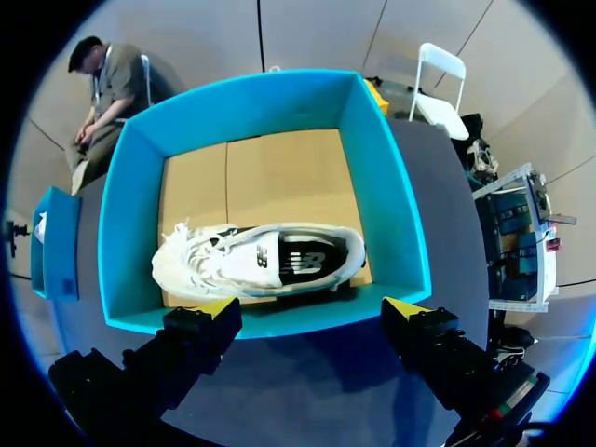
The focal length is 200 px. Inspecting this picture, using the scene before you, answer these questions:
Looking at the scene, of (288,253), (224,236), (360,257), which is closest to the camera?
(360,257)

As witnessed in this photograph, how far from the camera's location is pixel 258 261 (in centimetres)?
18.0

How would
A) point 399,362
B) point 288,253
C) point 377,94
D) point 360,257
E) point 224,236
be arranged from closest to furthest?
point 360,257, point 224,236, point 288,253, point 399,362, point 377,94

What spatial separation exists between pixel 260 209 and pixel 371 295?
20.2 cm

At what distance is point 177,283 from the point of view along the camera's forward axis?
0.194 meters

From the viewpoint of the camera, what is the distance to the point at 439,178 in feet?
1.142

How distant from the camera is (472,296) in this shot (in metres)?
0.299

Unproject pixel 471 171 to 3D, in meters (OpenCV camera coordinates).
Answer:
(1.267, -0.452, 1.116)

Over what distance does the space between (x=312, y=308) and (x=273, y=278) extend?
5.5cm

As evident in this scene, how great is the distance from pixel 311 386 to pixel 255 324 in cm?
20.2

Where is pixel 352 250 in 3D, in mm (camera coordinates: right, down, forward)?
(38, 20, 177)

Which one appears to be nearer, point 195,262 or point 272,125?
point 195,262

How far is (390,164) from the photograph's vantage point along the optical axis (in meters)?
0.193

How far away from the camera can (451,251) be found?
31.5 centimetres

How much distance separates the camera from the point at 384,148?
200mm

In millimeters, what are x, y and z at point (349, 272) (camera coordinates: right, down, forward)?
(35, 40, 176)

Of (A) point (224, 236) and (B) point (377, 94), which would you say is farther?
(B) point (377, 94)

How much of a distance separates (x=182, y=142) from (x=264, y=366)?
1.334 feet

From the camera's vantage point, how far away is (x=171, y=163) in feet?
0.971

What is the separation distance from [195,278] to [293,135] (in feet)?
0.928

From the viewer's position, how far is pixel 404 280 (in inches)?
7.75

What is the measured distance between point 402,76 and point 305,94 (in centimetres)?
183.7

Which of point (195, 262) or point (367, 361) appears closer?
point (195, 262)
